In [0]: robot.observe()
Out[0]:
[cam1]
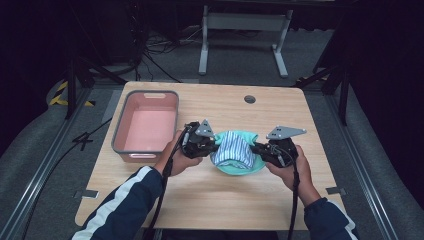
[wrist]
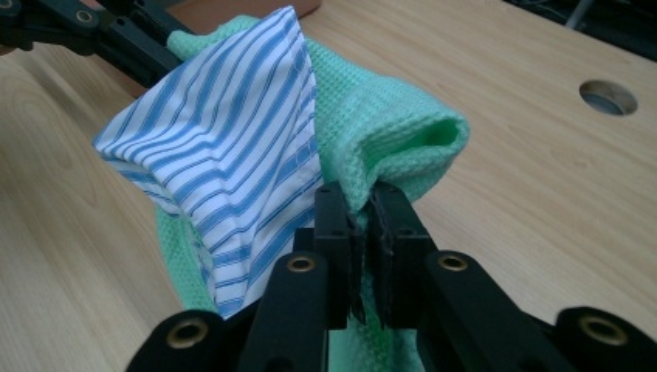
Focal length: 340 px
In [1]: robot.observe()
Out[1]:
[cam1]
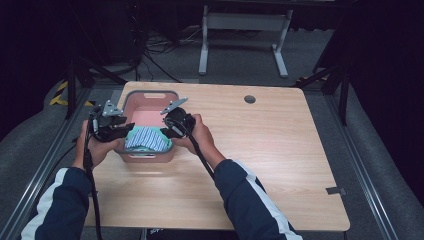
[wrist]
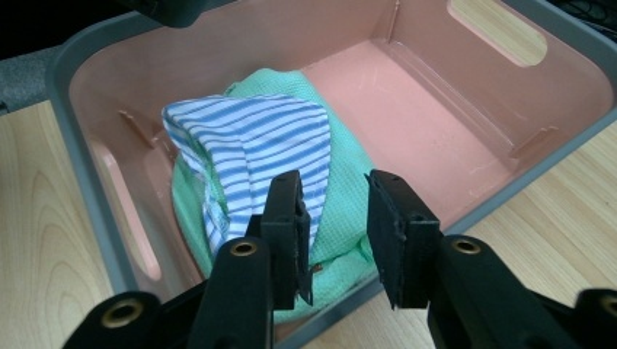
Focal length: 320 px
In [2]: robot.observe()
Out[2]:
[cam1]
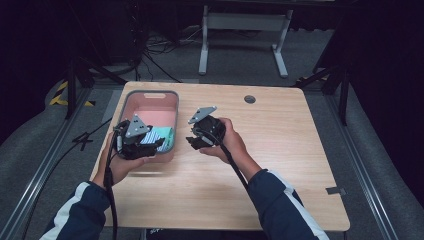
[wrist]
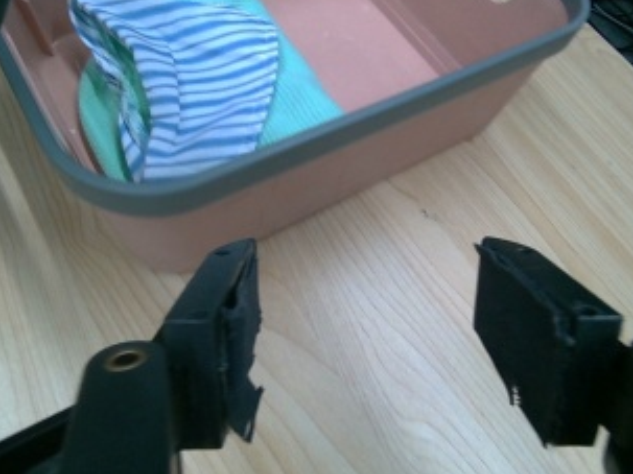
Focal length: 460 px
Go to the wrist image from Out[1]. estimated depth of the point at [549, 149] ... 20 centimeters
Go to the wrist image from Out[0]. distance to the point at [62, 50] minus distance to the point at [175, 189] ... 23 centimeters
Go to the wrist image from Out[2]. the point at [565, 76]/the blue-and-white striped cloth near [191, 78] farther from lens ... The point at [565, 76]
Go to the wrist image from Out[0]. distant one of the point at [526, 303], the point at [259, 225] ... The point at [526, 303]
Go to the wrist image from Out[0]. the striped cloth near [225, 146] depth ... 14 centimeters
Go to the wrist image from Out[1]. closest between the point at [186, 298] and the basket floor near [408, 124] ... The point at [186, 298]
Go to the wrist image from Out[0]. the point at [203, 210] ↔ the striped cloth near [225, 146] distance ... 3 centimeters
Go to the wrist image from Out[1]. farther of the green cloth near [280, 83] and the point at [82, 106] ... The green cloth near [280, 83]
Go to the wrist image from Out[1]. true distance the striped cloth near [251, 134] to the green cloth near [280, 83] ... 5 centimeters
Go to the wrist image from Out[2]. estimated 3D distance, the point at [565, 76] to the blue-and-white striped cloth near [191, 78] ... 28 centimeters
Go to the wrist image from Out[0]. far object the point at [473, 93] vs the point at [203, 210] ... The point at [473, 93]
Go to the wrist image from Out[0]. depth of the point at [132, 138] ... 14 centimeters
